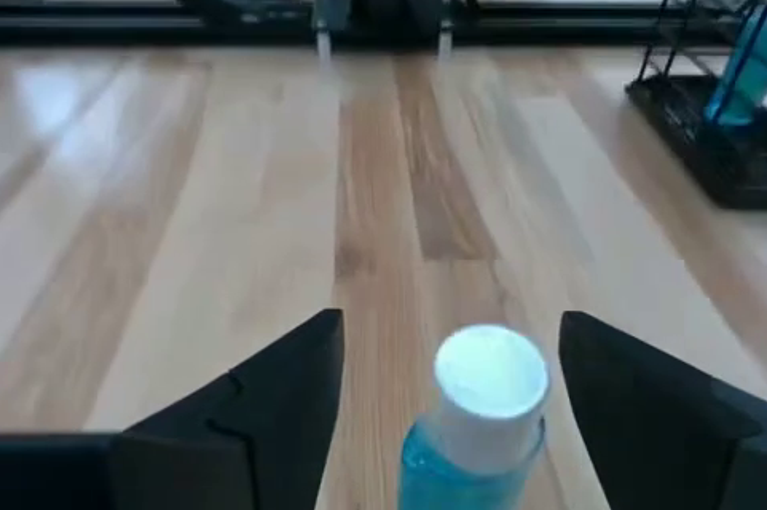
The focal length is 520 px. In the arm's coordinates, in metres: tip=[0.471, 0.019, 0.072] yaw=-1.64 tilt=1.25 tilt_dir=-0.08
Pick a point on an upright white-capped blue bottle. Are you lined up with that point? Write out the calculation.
Upright white-capped blue bottle: at (475, 416)
Spot straight below the gripper: (454, 328)
Gap right in the picture ≈ 0.002 m
Gap up in the picture ≈ -0.021 m
Picture right, in the arm's axes = (cos(yaw), sin(yaw)) = (cos(-1.64), sin(-1.64)) = (-0.069, -0.998)
Picture up, in the arm's axes = (-sin(yaw), cos(yaw)) = (0.998, -0.069)
Move = gap right × picture right + gap up × picture up = 0.002 × (-0.069, -0.998) + (-0.021) × (0.998, -0.069) = (-0.021, -0.001) m
New position = tip + move = (0.471, 0.019) + (-0.021, -0.001) = (0.450, 0.018) m
Distance to move = √((-0.021)² + (-0.001)²) = 0.021 m
Lined up (within 0.02 m)? 0.021 ≥ 0.02, so no
